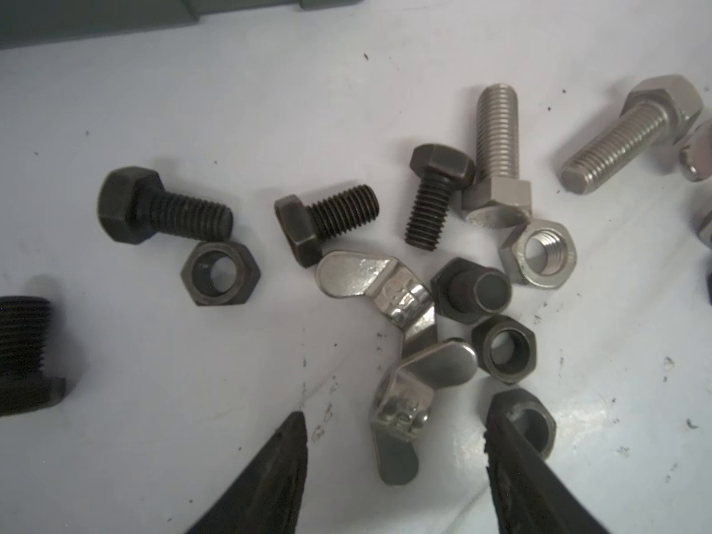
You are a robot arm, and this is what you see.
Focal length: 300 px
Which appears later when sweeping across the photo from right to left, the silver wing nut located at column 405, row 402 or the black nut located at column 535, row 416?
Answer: The silver wing nut.
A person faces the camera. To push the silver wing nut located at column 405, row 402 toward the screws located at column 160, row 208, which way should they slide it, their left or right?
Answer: Right.
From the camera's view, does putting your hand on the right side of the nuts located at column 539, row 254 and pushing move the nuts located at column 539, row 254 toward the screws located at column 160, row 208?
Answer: Yes.
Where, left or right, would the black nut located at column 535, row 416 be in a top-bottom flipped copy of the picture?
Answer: Right.
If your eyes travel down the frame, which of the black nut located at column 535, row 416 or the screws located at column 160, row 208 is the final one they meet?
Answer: The black nut.
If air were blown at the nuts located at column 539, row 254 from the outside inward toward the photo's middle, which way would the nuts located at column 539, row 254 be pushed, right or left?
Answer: Left.
